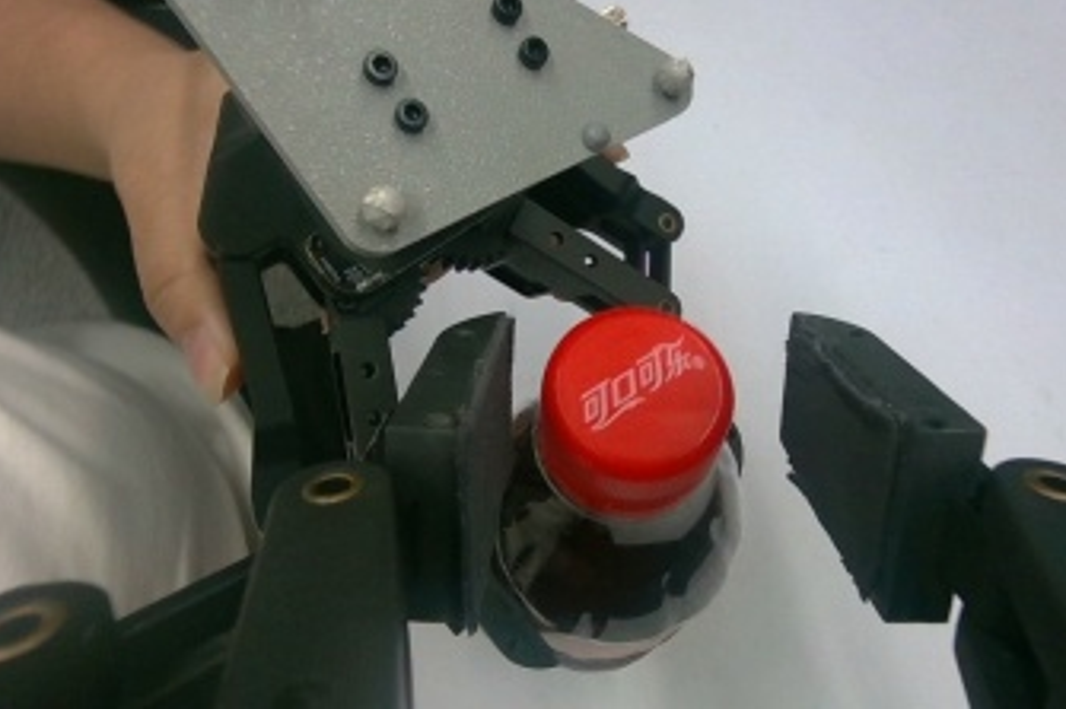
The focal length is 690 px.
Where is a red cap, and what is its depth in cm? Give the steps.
Location: (638, 386)
Edges: (617, 516), (651, 312)
Size in pixels = √((651 − 617)² + (516 − 312)²) = 207 px
Real size ≈ 3.4 cm
Depth = focal length × real size / size in pixels = 690 × 3.4 / 207 = 11.3 cm
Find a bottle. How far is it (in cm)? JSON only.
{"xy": [618, 510], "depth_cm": 10.7}
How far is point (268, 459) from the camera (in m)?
0.164
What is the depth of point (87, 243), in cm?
39.4
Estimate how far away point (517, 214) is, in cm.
16.8
